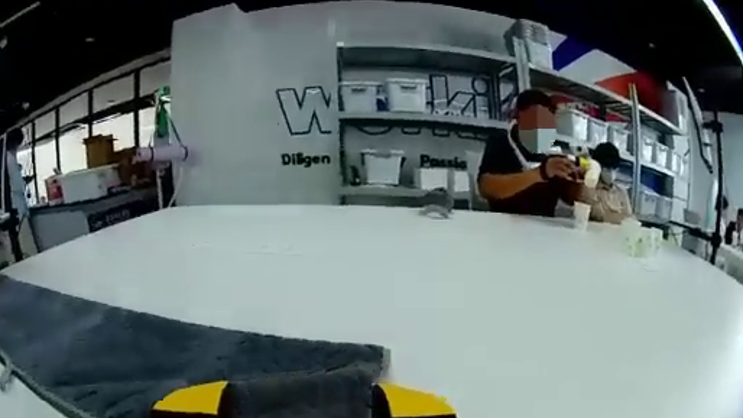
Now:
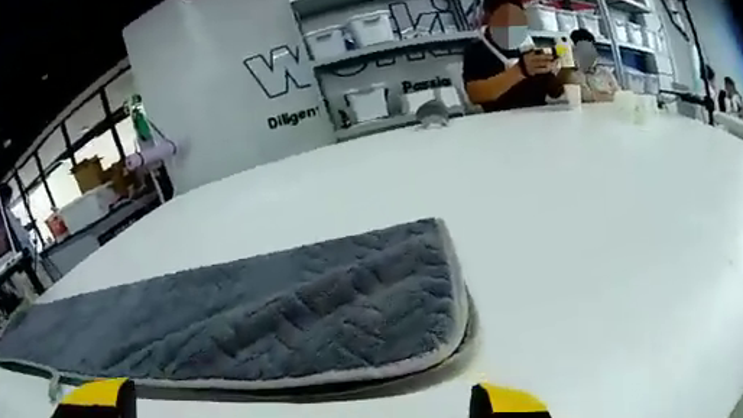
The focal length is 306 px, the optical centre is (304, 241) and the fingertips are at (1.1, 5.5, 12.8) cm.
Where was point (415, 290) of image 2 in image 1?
out of view
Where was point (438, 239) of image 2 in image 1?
[376, 376]
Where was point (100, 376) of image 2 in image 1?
[47, 390]
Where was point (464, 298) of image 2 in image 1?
out of view
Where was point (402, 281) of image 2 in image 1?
[327, 409]
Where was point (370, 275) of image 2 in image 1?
[303, 392]
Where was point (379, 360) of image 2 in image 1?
out of view
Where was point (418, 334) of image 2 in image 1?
out of view
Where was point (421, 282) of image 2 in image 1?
[341, 417]
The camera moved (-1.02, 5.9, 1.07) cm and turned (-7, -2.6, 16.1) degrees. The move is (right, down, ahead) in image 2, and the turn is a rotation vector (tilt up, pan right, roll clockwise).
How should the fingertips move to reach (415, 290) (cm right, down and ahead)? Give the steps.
Same point in image 1: out of view, so can't triangulate
Depth by eye: about 17.9 cm
Right of the camera: about 6.8 cm
Down from the camera: about 3.1 cm
From the fingertips = (right, down, depth) - fingertips = (6.8, 3.1, 17.9) - (1.1, 5.5, 12.8) = (5.7, -2.4, 5.1) cm
Would the fingertips close on that exact spot? no
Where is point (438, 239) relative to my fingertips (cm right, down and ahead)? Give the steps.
Same point in image 1: (376, 376)
Lens distortion: too large to triangulate
Depth by eye: about 22.4 cm
Right of the camera: about 10.5 cm
Down from the camera: about -0.1 cm
From the fingertips = (right, down, depth) - fingertips = (10.5, -0.1, 22.4) - (1.1, 5.5, 12.8) = (9.4, -5.6, 9.6) cm
Would the fingertips close on that exact spot? no
